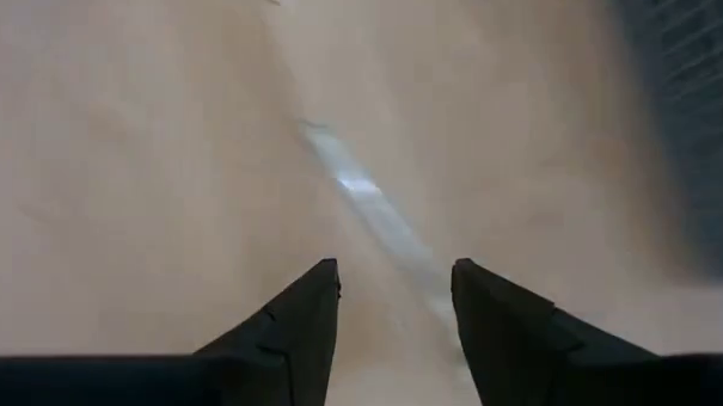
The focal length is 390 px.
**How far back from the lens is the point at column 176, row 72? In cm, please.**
18.2 centimetres

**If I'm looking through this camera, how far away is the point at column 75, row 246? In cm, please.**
16.0 centimetres

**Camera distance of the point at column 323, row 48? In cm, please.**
19.4 centimetres

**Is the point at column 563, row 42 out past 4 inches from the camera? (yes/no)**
yes

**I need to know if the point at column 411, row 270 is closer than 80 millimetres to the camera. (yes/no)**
no

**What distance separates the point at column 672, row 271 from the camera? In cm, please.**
19.3 centimetres

